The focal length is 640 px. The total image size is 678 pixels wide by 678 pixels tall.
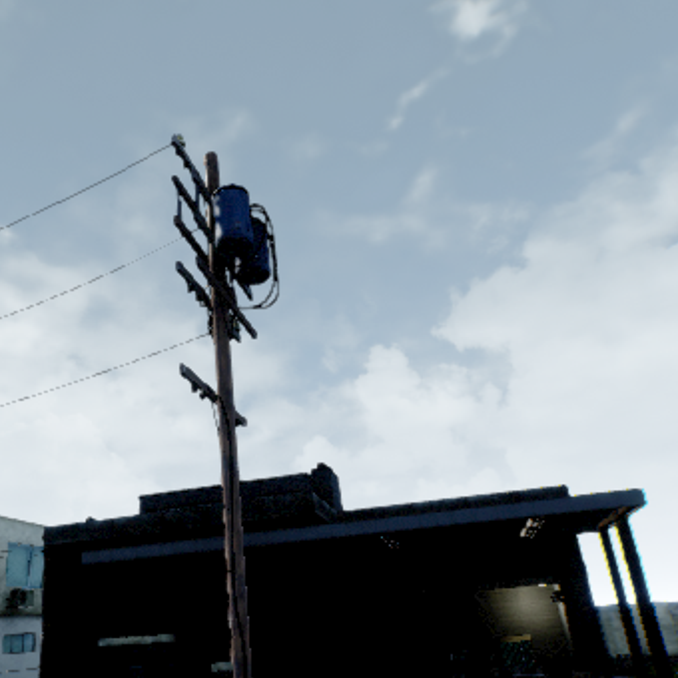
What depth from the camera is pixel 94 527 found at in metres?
20.6

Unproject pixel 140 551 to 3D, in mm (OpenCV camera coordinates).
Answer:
(-6301, 6741, 18706)

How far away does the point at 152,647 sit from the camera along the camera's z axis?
19271mm

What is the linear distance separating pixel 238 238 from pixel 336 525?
11.9 metres

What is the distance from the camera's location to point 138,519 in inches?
807

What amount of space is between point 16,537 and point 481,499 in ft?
83.7

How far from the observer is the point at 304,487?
23.5m

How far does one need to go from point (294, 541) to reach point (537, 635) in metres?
15.1

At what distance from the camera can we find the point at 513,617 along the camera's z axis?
2811cm

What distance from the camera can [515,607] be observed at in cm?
2826

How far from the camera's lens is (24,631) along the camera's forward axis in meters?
31.8

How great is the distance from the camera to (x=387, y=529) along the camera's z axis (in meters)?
17.8

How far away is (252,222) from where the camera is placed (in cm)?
940

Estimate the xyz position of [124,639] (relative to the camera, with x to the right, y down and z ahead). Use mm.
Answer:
(-6996, 9790, 18991)

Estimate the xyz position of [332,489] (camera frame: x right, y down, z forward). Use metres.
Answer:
(-0.50, 6.00, 24.64)
